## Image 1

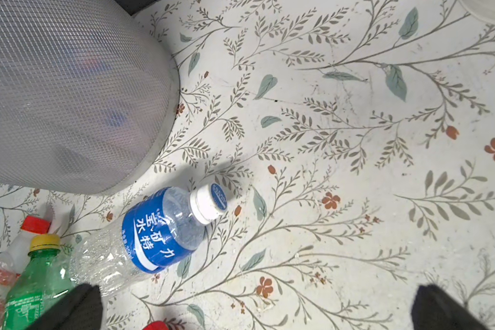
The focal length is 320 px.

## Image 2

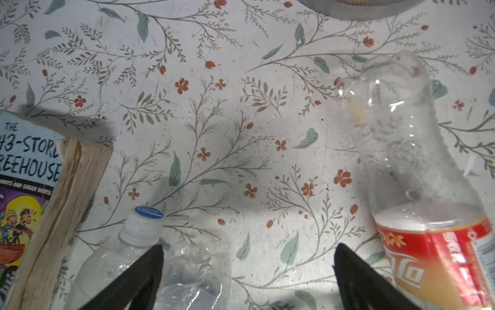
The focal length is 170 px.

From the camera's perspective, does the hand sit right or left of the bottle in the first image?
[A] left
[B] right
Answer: B
